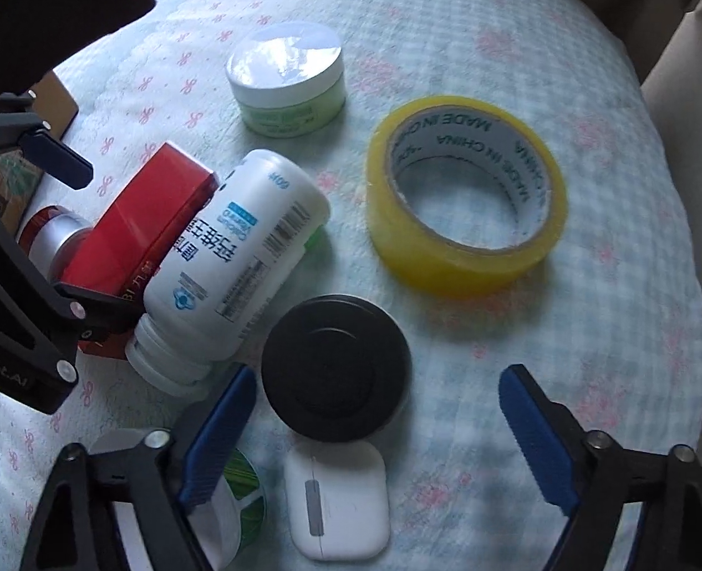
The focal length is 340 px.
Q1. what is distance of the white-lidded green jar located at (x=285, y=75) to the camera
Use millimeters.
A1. Somewhere near 160 millimeters.

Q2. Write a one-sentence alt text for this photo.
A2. Black gripper jaws with blue pads reach over a patterned cloth holding a roll of tape, a white bottle, jars and other small items.

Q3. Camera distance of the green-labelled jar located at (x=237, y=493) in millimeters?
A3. Around 117 millimeters.

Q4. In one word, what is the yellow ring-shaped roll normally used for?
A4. Sticking

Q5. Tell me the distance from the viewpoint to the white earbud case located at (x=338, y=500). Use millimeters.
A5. Somewhere near 128 millimeters.

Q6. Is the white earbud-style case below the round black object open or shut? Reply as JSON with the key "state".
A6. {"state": "shut"}

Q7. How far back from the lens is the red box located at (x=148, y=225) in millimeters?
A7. The red box located at (x=148, y=225) sits about 135 millimeters away.

